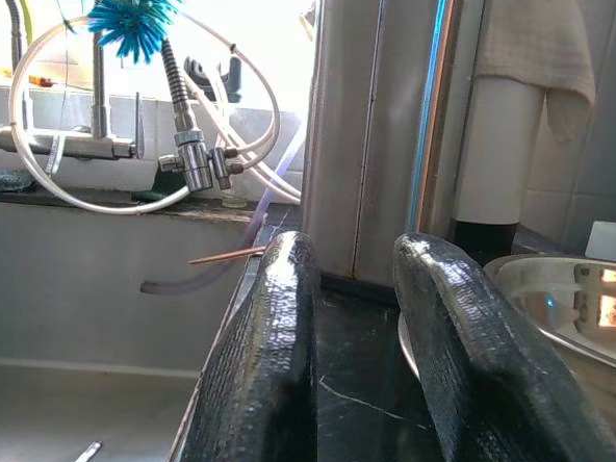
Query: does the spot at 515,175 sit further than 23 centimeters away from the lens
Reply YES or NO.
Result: YES
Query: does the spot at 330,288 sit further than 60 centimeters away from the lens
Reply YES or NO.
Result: NO
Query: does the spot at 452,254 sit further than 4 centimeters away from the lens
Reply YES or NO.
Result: YES
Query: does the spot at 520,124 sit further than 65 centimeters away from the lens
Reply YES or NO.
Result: NO
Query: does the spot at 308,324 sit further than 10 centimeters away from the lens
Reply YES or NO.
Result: NO
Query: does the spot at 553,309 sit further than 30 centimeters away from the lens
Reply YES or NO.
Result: NO
